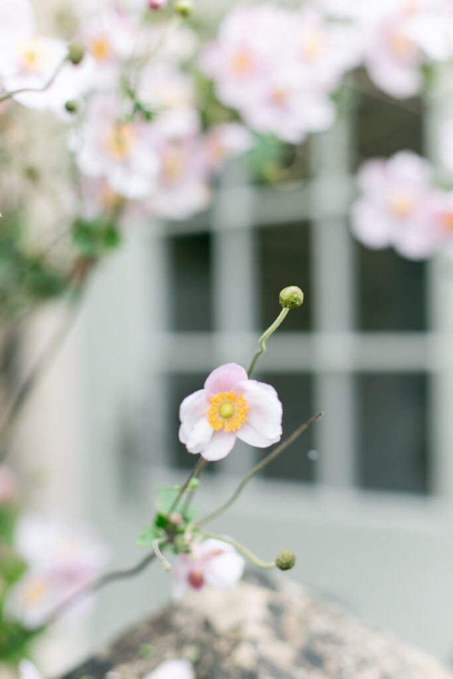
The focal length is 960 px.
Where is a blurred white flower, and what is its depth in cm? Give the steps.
Location: (207, 567)
Opposite edges: (171, 579), (242, 556)
Size in pixels = √((242 − 171)² + (579 − 556)²) = 75 px
Actual size ≈ 4.5 cm
Depth = focal length × actual size / size in pixels = 960 × 4.5 / 75 = 57.6 cm
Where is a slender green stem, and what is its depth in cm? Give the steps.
Location: (257, 470)
Opposite edges: (195, 526), (322, 413)
Size in pixels = √((322 − 195)² + (526 − 413)²) = 170 px
Actual size ≈ 9.5 cm
Depth = focal length × actual size / size in pixels = 960 × 9.5 / 170 = 53.6 cm
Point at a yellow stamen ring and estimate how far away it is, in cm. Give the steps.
Location: (227, 411)
Opposite edges: (209, 424), (245, 398)
Size in pixels = √((245 − 209)² + (424 − 398)²) = 44 px
Actual size ≈ 2.3 cm
Depth = focal length × actual size / size in pixels = 960 × 2.3 / 44 = 50.2 cm
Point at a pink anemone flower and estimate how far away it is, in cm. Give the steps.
Location: (229, 414)
Opposite edges: (179, 428), (278, 400)
Size in pixels = √((278 − 179)² + (428 − 400)²) = 103 px
Actual size ≈ 5.4 cm
Depth = focal length × actual size / size in pixels = 960 × 5.4 / 103 = 50.3 cm
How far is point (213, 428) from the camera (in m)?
0.51
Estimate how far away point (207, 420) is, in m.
0.51
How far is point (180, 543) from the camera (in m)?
0.55
